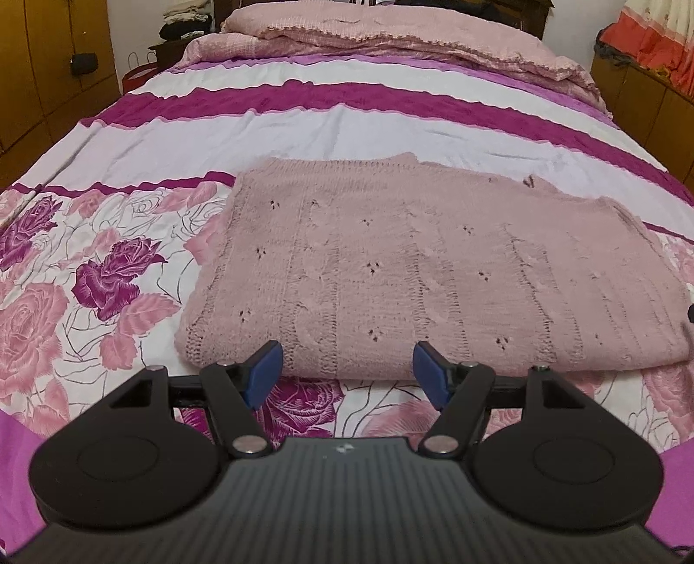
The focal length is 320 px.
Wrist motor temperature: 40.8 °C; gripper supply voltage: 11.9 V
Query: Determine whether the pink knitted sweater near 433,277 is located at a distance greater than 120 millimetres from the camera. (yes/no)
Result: yes
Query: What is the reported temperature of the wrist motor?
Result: 40.8 °C
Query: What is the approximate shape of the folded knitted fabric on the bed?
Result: Roughly rectangular
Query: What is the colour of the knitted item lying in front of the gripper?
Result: Pale pink
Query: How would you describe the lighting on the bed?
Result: The bed is evenly lit, with no harsh shadows.
